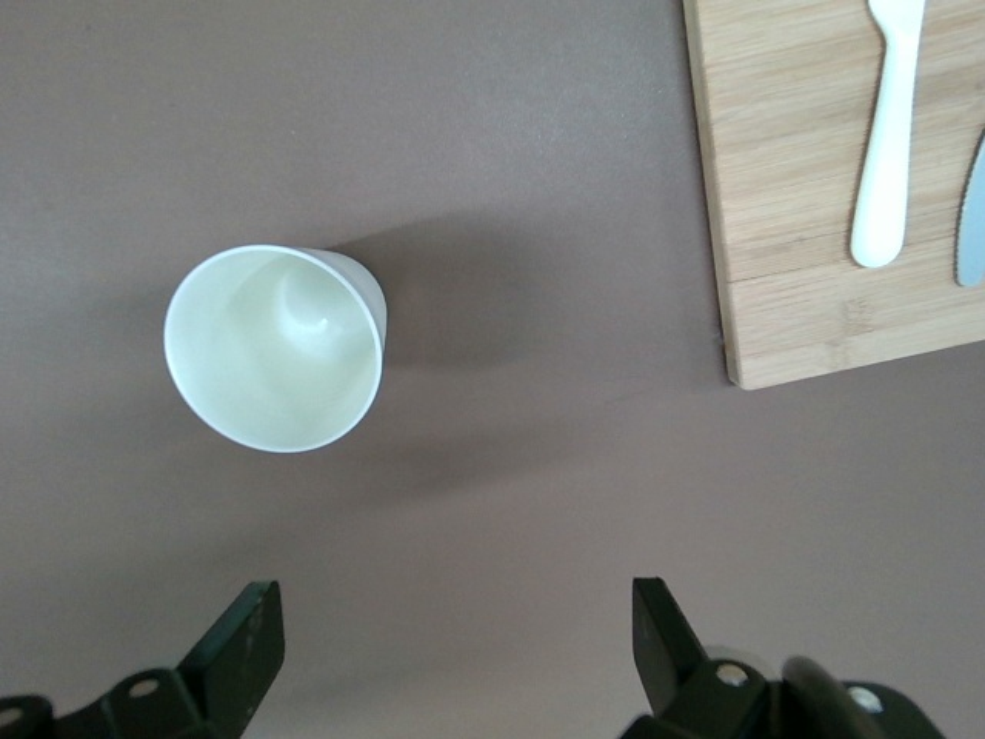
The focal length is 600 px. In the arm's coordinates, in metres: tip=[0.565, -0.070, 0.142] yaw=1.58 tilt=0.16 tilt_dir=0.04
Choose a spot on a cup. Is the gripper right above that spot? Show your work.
Cup: pixel (274, 330)
Spot straight below the gripper: (469, 410)
Error right in the image ≈ -0.092 m
Error up in the image ≈ 0.045 m
Image right, in the arm's axes = (cos(yaw), sin(yaw)) = (cos(1.58), sin(1.58)) = (-0.009, 1.000)
Image up, in the arm's axes = (-sin(yaw), cos(yaw)) = (-1.000, -0.009)
Move = error right · image right + error up · image up = -0.092 · (-0.009, 1.000) + 0.045 · (-1.000, -0.009) = (-0.044, -0.092) m
New position = tip + move = (0.565, -0.070) + (-0.044, -0.092) = (0.521, -0.162) m
Length of the move = √((-0.044)² + (-0.092)²) = 0.102 m
Lined up (within 0.02 m)? 0.102 ≥ 0.02, so no
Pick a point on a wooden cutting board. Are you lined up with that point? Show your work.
Wooden cutting board: pixel (785, 70)
Spot straight below the gripper: (469, 410)
Error right in the image ≈ 0.136 m
Error up in the image ≈ 0.154 m
Image right, in the arm's axes = (cos(yaw), sin(yaw)) = (cos(1.58), sin(1.58)) = (-0.009, 1.000)
Image up, in the arm's axes = (-sin(yaw), cos(yaw)) = (-1.000, -0.009)
Move = error right · image right + error up · image up = 0.136 · (-0.009, 1.000) + 0.154 · (-1.000, -0.009) = (-0.155, 0.135) m
New position = tip + move = (0.565, -0.070) + (-0.155, 0.135) = (0.410, 0.065) m
Length of the move = √((-0.155)² + 0.135²) = 0.206 m
Lined up (within 0.02 m)? 0.206 ≥ 0.02, so no
